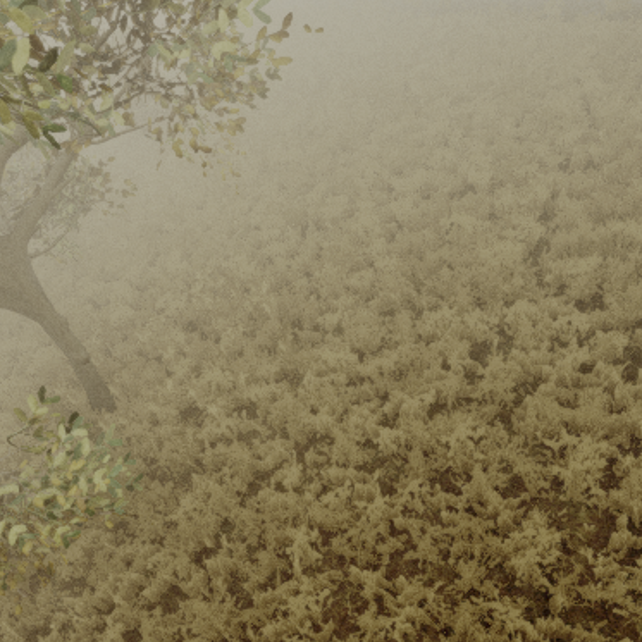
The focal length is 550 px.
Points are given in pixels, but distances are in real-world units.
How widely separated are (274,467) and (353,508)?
1549 mm

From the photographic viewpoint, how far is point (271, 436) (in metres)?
8.69

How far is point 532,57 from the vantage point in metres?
17.5

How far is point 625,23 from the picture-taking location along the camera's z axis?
16742 millimetres

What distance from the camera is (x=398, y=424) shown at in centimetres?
805

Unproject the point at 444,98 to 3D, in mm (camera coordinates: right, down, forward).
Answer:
(3107, -5703, 15942)

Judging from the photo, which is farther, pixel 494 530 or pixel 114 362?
pixel 114 362

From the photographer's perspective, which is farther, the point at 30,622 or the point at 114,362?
the point at 114,362

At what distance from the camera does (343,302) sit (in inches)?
409

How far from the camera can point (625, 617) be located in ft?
18.9

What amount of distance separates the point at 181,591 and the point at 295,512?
74.0 inches

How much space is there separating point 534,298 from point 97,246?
1148 centimetres

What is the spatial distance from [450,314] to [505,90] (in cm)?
849

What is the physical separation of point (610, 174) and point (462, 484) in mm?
7495

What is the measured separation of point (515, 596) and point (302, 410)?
12.5 feet

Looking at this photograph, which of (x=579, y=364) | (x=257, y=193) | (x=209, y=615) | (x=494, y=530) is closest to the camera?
(x=209, y=615)

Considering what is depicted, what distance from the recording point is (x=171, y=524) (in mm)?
7758

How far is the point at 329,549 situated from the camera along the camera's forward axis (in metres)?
6.96

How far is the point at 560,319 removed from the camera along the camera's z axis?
876 cm

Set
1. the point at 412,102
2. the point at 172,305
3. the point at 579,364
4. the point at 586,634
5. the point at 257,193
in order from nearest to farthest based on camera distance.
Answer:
the point at 586,634 < the point at 579,364 < the point at 172,305 < the point at 257,193 < the point at 412,102

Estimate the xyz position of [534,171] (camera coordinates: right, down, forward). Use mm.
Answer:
(4106, -2852, 12037)

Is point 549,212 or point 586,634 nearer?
point 586,634

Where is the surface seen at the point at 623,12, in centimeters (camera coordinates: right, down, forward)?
(796, -811, 1728)
